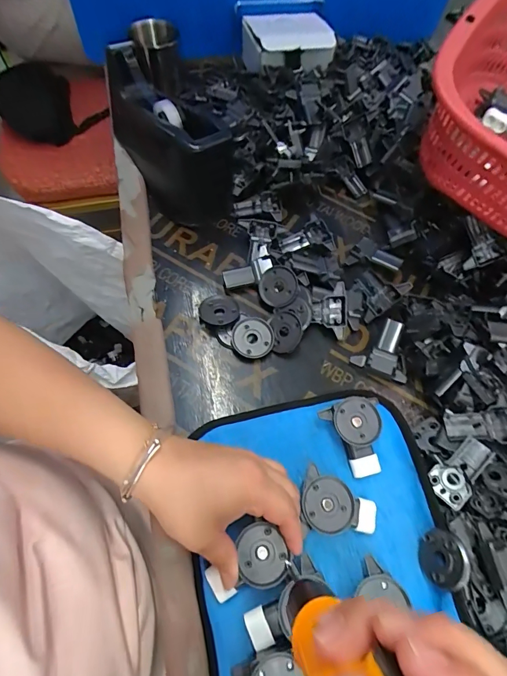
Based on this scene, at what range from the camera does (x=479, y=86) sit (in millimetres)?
420

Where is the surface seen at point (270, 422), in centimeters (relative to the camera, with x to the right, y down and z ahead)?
(1.6, 8.0, 35.0)

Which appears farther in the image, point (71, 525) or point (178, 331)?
point (178, 331)

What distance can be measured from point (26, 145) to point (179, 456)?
99.6 cm

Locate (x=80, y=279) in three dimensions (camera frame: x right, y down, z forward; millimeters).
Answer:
(-279, -94, 595)

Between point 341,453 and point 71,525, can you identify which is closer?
point 71,525

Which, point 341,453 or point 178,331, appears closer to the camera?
point 341,453

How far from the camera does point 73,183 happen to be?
0.854m

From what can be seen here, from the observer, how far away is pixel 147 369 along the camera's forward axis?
35.9 centimetres

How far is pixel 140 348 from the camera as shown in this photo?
364mm

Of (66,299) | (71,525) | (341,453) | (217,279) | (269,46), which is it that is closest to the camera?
(71,525)

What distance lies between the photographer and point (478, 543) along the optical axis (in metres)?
0.300

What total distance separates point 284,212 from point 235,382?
228mm

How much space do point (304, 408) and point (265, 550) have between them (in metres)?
0.126

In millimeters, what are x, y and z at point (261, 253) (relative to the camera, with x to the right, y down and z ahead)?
(9, -95, 417)

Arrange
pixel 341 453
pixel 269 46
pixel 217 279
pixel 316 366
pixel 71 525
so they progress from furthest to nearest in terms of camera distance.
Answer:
pixel 269 46 > pixel 217 279 > pixel 316 366 > pixel 341 453 > pixel 71 525

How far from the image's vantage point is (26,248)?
1.812 feet

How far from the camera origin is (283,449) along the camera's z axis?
34.6 centimetres

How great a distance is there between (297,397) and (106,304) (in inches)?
15.79

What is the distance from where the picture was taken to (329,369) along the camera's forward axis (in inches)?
14.92

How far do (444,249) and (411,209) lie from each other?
62mm

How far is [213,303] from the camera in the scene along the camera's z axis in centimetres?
39.8

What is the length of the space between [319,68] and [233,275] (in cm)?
35.6
